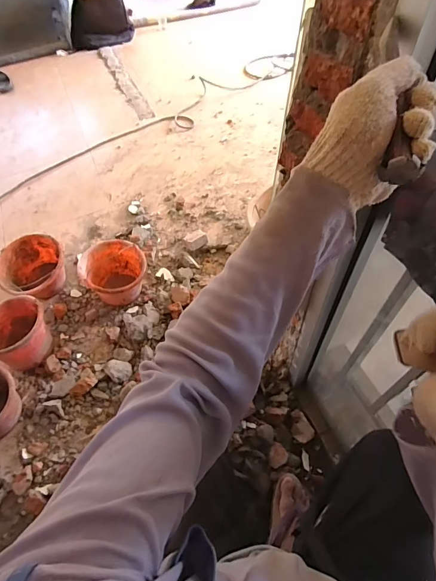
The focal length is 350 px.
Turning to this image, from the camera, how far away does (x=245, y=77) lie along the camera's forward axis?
91.46 inches

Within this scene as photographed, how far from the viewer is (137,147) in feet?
6.317

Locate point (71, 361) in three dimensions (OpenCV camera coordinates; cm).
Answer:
(-50.3, 24.4, 120.8)

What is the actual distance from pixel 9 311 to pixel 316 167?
127.4cm

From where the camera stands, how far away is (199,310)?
0.315 meters

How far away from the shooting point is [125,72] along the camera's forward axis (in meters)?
2.397

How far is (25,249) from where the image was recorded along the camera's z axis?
1341mm

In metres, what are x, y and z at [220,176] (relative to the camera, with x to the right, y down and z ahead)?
(0.012, -0.591, 1.804)

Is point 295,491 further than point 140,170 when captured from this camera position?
No

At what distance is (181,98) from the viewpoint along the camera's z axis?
7.210ft

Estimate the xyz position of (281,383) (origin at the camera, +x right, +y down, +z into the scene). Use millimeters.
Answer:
(196, 286, 1090)

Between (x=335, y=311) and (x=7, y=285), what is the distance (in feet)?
3.743

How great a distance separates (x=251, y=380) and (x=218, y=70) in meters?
2.543

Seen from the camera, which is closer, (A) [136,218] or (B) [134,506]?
(B) [134,506]

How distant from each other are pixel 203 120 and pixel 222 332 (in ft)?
6.565

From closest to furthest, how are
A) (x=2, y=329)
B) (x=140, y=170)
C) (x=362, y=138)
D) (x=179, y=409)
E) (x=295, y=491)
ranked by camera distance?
(x=362, y=138) → (x=179, y=409) → (x=295, y=491) → (x=2, y=329) → (x=140, y=170)

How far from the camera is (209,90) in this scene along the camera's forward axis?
2.249 metres

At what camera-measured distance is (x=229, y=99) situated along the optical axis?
7.179 feet

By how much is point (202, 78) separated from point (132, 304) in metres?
1.761

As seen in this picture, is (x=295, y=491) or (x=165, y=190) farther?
(x=165, y=190)

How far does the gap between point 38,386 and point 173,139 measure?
1.432 metres

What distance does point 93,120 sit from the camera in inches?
84.06

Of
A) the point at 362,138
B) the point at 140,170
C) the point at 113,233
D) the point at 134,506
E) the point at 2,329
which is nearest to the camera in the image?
the point at 134,506
